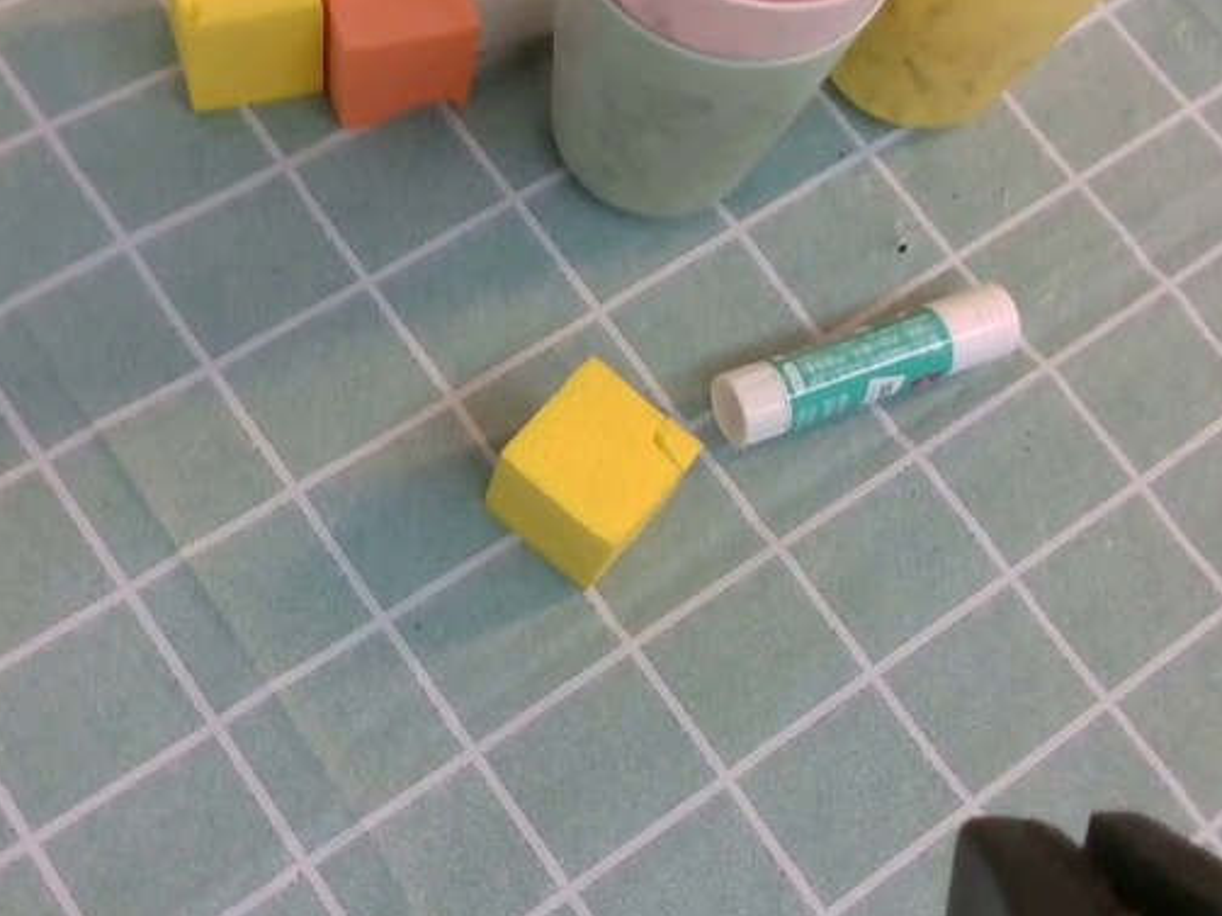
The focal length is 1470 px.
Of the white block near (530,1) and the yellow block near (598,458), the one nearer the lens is the yellow block.
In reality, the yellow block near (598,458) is 3.6 cm wide.
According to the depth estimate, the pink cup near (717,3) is 31.4 cm from the camera.
